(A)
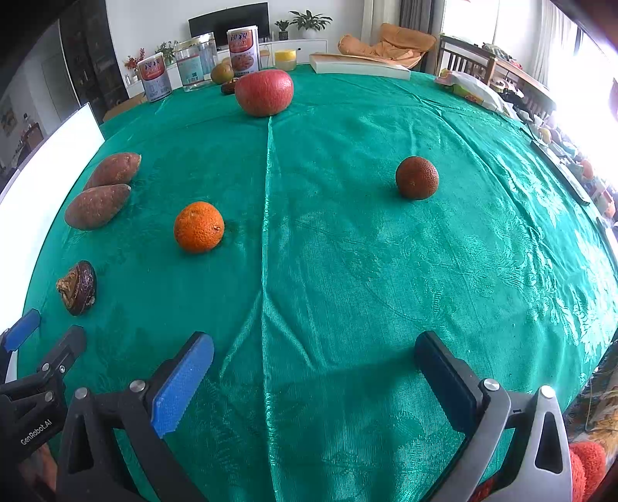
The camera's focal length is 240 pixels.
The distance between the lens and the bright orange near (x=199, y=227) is 0.125m.
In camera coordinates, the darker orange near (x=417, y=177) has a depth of 0.144m.
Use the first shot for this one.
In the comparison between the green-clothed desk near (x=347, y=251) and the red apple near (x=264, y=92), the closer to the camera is the green-clothed desk.
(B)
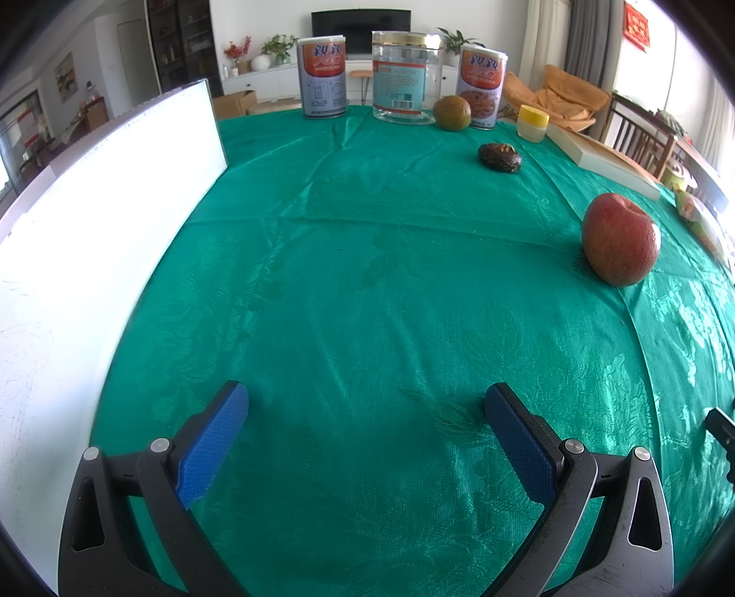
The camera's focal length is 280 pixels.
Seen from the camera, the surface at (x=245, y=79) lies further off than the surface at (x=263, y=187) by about 1.659m.
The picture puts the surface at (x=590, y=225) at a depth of 0.144m.
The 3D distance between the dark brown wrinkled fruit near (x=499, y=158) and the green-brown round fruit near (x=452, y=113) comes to 0.104m.
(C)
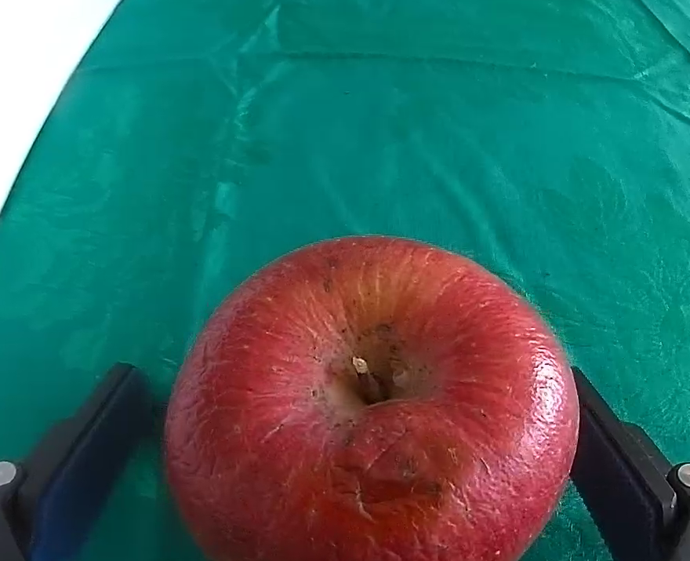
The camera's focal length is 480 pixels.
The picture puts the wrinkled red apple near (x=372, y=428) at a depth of 0.072m.
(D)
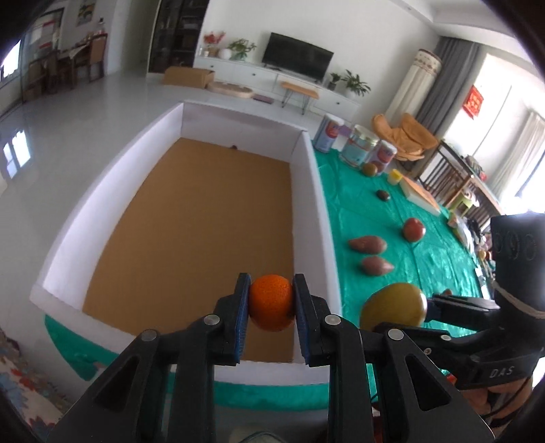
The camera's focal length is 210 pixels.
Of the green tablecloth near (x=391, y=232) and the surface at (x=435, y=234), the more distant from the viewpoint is the surface at (x=435, y=234).
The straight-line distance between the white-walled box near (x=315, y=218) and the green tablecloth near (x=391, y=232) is 0.327m.
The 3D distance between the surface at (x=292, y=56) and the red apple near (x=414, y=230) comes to 2.772m.
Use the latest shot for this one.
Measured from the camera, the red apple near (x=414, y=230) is 0.440m away.
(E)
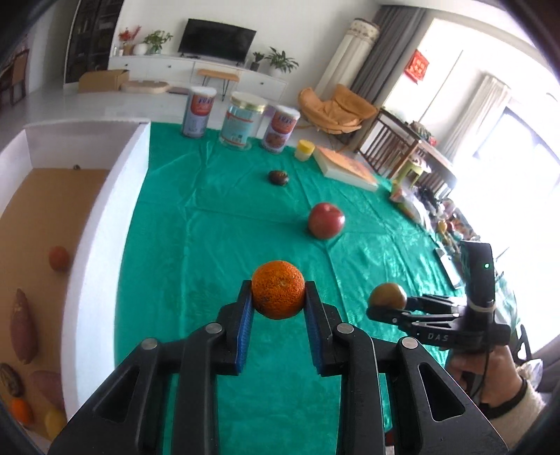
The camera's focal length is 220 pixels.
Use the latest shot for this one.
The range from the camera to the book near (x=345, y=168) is 0.594m.
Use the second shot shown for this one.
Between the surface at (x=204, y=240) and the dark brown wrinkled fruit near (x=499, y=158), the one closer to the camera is the surface at (x=204, y=240).
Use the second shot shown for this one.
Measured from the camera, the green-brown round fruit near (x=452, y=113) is 0.278m away.
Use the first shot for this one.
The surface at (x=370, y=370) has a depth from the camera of 0.104m.
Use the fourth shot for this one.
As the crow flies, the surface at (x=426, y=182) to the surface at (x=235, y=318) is 2.856m.
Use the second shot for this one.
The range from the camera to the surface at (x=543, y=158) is 0.277m.
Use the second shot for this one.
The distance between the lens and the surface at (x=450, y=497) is 0.086m.
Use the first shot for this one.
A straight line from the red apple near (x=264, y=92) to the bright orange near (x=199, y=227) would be 0.181m long.
